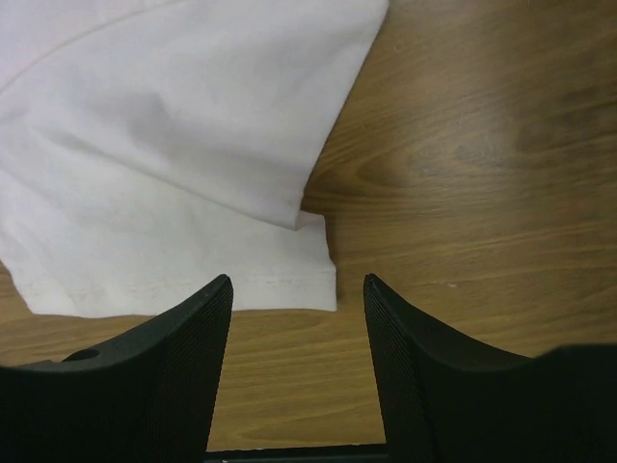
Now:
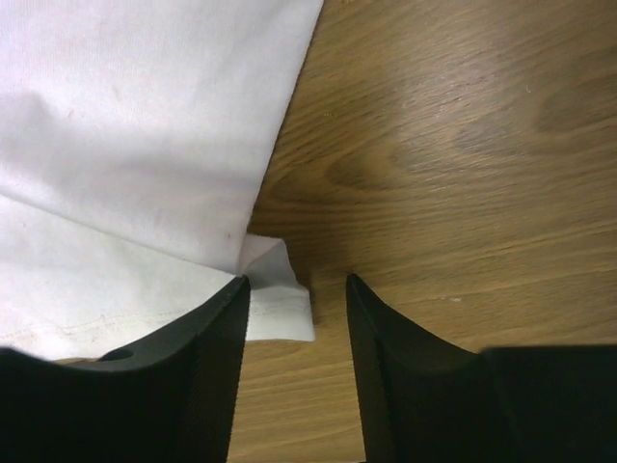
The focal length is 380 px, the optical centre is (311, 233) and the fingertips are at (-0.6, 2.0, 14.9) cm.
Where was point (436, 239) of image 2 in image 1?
[438, 231]
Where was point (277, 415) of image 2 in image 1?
[292, 388]
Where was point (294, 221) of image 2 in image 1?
[330, 208]
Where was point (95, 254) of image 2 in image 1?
[172, 222]
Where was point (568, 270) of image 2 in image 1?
[542, 265]
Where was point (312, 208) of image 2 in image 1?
[345, 198]
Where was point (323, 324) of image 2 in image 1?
[343, 300]
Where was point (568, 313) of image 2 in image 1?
[543, 304]
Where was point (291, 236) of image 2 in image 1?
[327, 220]
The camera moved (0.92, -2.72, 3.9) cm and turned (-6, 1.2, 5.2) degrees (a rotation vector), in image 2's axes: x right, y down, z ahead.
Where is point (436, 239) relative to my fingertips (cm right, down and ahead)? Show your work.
In image 1: (438, 231)
Lens distortion: small
With the camera's turn undone = (438, 231) rotated by (6, -1.2, -5.2) degrees = (428, 180)
Disparity in y = 180 - 239 = -59 px
Pixels from centre = 180 - 233 = -53 px
Depth = (focal length × move down - pixels from centre × move ahead) / disparity = (380 × (-2.72) - (-53) × 3.9) / (-59) = (-1033.6 - (-206.7)) / (-59) = -826.9 / (-59) = 14.0 cm
Right of the camera = (x - centre x) × depth / focal length = (436 - 311) × 14.0 / 380 = 4.6 cm
Down from the camera = (y - centre y) × depth / focal length = (239 - 233) × 14.0 / 380 = 0.2 cm
From the fingertips = (right, down, depth) - fingertips = (4.6, 0.2, 14.0) - (-0.6, 2.0, 14.9) = (5.2, -1.8, -0.9) cm
Between the fingers? no
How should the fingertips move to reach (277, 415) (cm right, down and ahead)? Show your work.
In image 1: (292, 388)
Lens distortion: small
With the camera's turn undone = (292, 388) rotated by (6, -1.2, -5.2) degrees = (297, 345)
Disparity in y = 345 - 415 = -70 px
Pixels from centre = 345 - 233 = 112 px
Depth = (focal length × move down - pixels from centre × move ahead) / disparity = (380 × (-2.72) - 112 × 3.9) / (-70) = (-1033.6 - 436.8) / (-70) = -1470.4 / (-70) = 21.0 cm
Right of the camera = (x - centre x) × depth / focal length = (277 - 311) × 21.0 / 380 = -1.9 cm
Down from the camera = (y - centre y) × depth / focal length = (415 - 233) × 21.0 / 380 = 10.1 cm
From the fingertips = (right, down, depth) - fingertips = (-1.9, 10.1, 21.0) - (-0.6, 2.0, 14.9) = (-1.3, 8.1, 6.1) cm
Between the fingers? no
